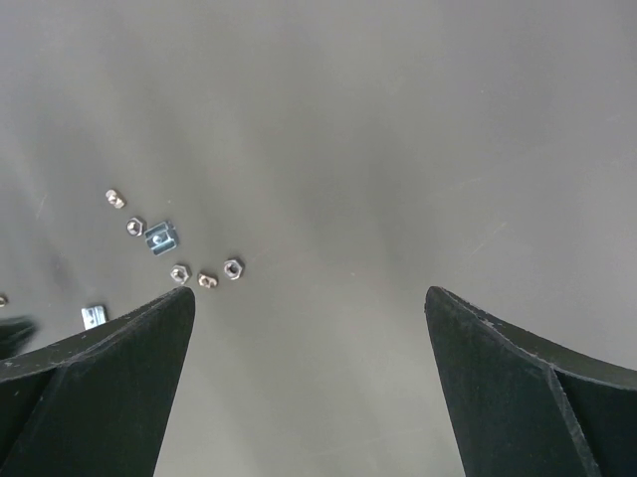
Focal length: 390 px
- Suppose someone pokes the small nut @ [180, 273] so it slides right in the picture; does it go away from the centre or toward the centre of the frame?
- Toward the centre.
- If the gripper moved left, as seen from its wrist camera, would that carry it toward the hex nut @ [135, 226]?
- Yes.
